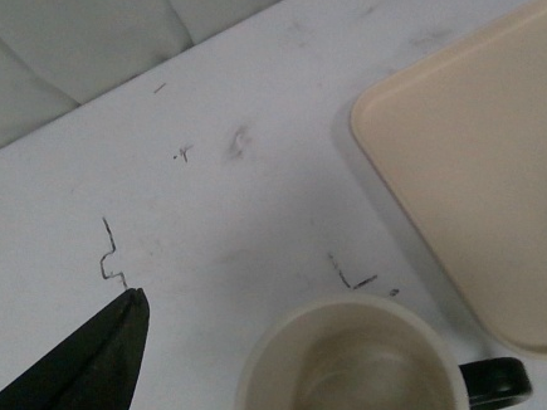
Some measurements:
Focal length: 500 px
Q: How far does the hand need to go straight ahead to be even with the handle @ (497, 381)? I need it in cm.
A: 6.1 cm
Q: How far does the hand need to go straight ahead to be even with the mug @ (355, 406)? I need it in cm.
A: 10.2 cm
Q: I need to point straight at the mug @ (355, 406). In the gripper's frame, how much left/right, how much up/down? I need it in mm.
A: Right 24 mm / down 175 mm
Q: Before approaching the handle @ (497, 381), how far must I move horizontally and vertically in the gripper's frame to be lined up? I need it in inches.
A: Right 2.9 in / down 4.1 in
